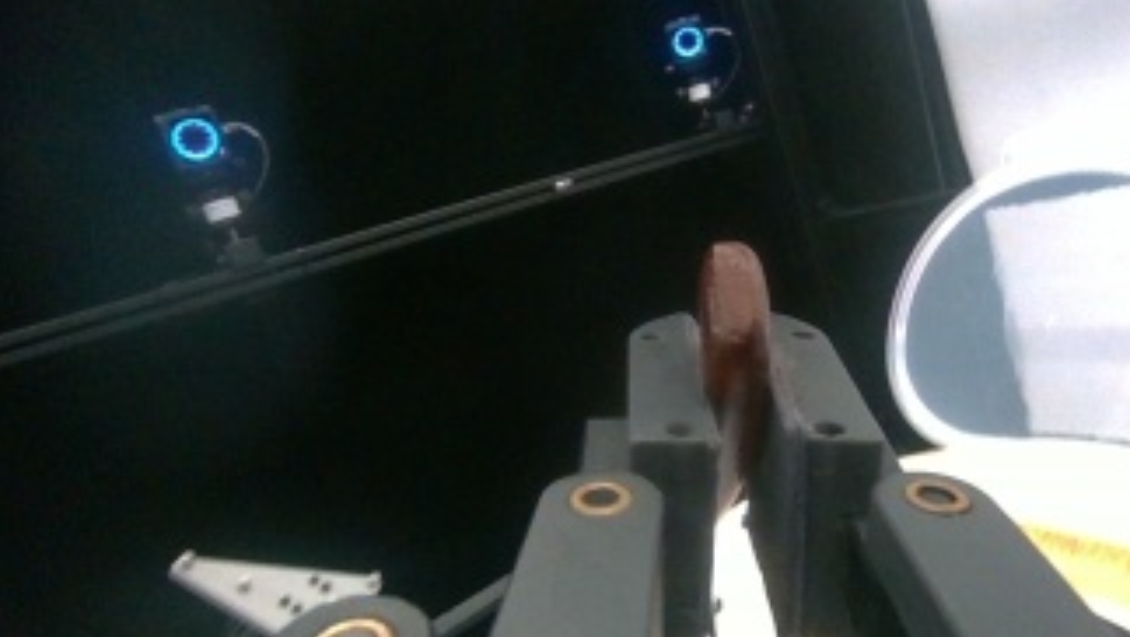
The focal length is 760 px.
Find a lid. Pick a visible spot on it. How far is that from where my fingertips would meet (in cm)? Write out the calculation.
Where the fingertips would meet: pixel (712, 393), depth ≈ 11.2 cm
Lid: pixel (1089, 316), depth ≈ 30.7 cm
Ahead = object depth - fingertip depth = 30.7 - 11.2 = 19.5 cm
Right of the fingertips ≈ 16.9 cm
Down from the fingertips ≈ -1.7 cm
Total distance = sqrt(ahead^2 + right^2 + down^2) = sqrt(19.5^2 + 16.9^2 + (-1.7)^2) = 25.9 cm
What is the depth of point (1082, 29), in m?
1.451
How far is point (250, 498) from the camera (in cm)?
110.6
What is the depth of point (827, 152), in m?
1.576
